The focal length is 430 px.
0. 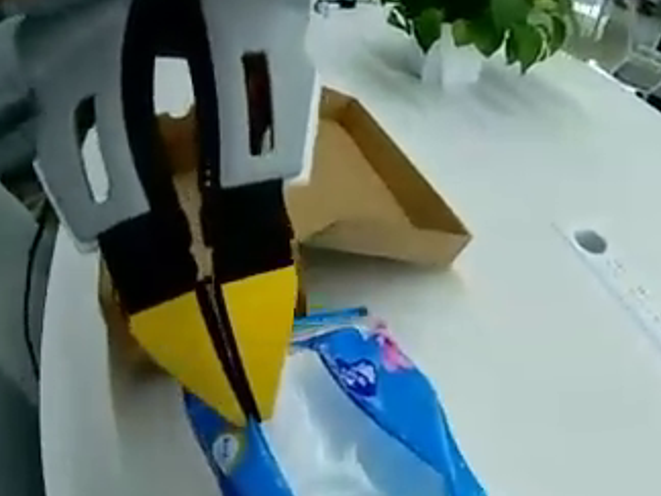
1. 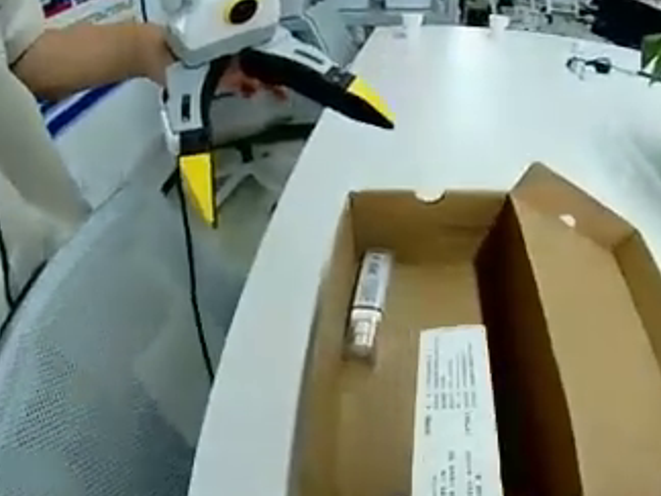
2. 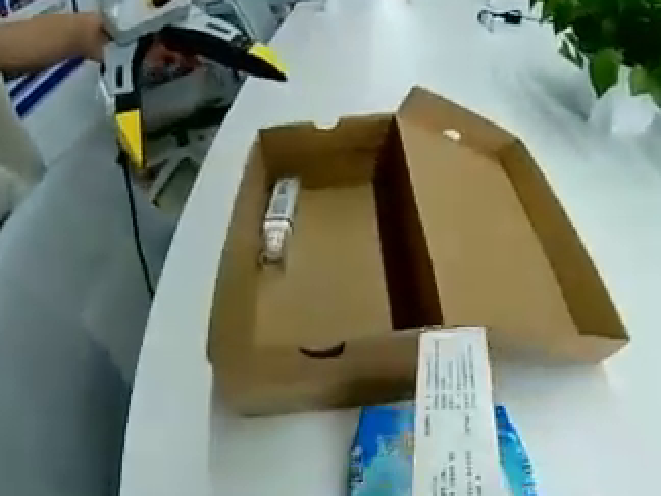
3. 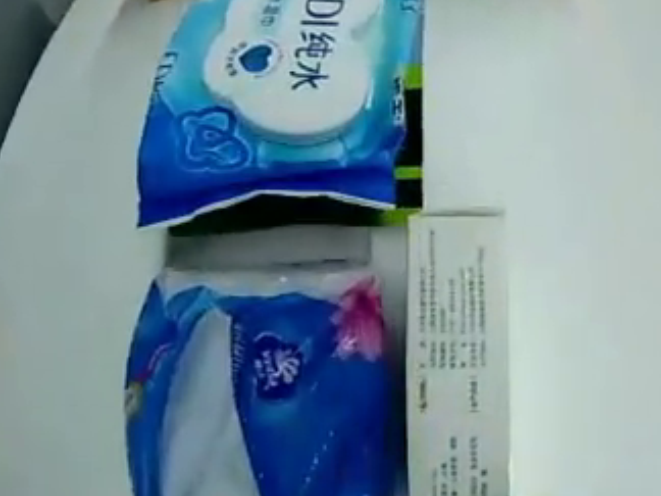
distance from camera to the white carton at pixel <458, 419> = 10 cm.
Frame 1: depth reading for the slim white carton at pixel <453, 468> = 11 cm.
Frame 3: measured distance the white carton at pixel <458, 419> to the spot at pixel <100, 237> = 20 cm.
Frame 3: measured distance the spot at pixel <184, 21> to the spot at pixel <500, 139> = 17 cm.
